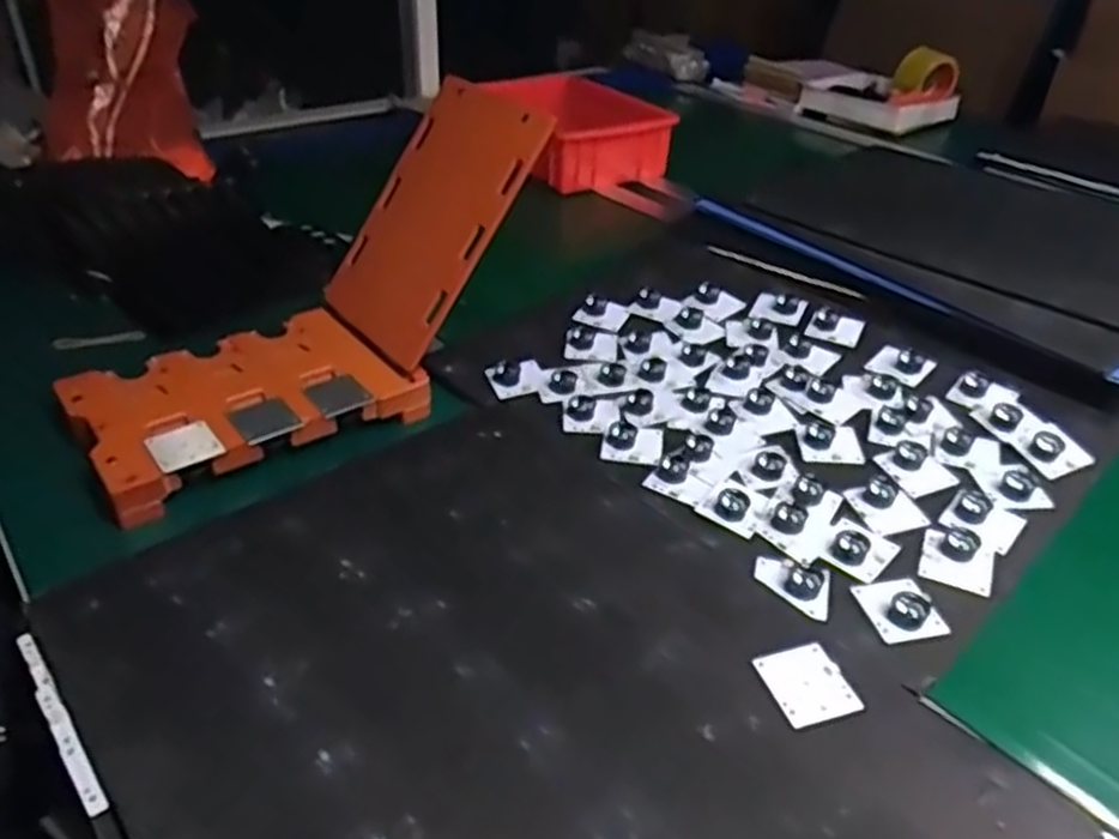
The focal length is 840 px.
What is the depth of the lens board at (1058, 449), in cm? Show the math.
Edges: (1023, 421), (1080, 470)
Real span ≈ 5.9 cm
Span in pixels = √((1080 − 1023)² + (470 − 421)²) = 75 px
Depth = focal length × real span ÷ span in pixels = 840 × 5.9 ÷ 75 = 66.1 cm
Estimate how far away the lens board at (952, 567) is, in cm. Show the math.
Edges: (921, 546), (994, 568)
Real span ≈ 5.2 cm
Span in pixels = √((994 − 921)² + (568 − 546)²) = 76 px
Depth = focal length × real span ÷ span in pixels = 840 × 5.2 ÷ 76 = 57.5 cm
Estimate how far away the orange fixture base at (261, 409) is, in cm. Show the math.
Edges: (103, 489), (422, 368)
Real span ≈ 27.4 cm
Span in pixels = √((422 − 103)² + (489 − 368)²) = 341 px
Depth = focal length × real span ÷ span in pixels = 840 × 27.4 ÷ 341 = 67.5 cm
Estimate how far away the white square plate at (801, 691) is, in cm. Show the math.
Edges: (752, 662), (864, 708)
Real span ≈ 7.0 cm
Span in pixels = √((864 − 752)² + (708 − 662)²) = 121 px
Depth = focal length × real span ÷ span in pixels = 840 × 7.0 ÷ 121 = 48.6 cm
